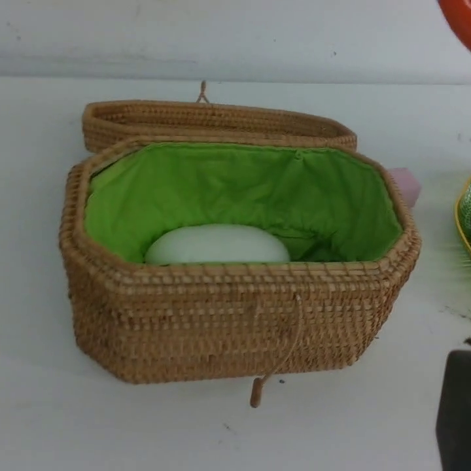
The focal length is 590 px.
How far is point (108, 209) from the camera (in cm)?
48.5
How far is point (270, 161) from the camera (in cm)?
52.3
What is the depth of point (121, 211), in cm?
50.3
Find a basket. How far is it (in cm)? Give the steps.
Pixel: (226, 122)
Edge pixels: (82, 117), (316, 115)
Apparent size = √((316 − 82)² + (117 − 115)²) = 234 px
Actual size ≈ 25.2 cm
Depth = focal length × actual size ÷ apparent size = 590 × 25.2 ÷ 234 = 63.5 cm
